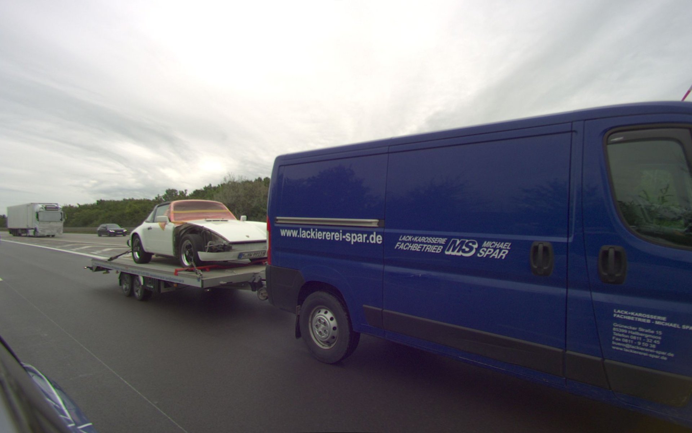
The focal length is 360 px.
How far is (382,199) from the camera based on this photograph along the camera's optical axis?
2984 millimetres

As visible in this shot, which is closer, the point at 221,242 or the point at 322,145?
the point at 322,145

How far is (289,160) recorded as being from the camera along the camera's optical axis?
4.09 metres

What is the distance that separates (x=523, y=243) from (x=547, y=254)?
0.16 metres

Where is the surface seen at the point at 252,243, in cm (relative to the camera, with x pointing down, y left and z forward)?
(33, 109, 443)

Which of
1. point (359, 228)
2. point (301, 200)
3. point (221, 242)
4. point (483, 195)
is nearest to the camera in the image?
point (483, 195)

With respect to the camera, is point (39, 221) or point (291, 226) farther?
point (39, 221)

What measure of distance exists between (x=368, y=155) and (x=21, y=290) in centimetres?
937

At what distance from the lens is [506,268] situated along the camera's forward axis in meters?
2.51

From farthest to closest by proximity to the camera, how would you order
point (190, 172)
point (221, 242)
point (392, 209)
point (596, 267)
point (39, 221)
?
point (39, 221) > point (190, 172) > point (221, 242) > point (392, 209) > point (596, 267)

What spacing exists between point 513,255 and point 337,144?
1.85 m

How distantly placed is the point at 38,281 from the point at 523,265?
1182cm

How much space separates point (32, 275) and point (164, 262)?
21.5ft

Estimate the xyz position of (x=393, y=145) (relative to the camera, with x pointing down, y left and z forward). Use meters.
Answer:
(-0.61, -0.48, 3.25)

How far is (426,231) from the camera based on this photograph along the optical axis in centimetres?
294

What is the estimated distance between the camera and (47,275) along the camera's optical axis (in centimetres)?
1067

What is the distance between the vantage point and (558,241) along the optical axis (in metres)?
2.45

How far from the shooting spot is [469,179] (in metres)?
2.82

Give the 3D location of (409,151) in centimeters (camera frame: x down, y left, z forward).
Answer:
(-54, -60, 311)

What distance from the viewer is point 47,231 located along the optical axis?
43.6 m

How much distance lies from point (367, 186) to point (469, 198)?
96 centimetres

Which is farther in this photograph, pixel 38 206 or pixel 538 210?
pixel 38 206

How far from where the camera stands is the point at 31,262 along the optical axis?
14.8 metres
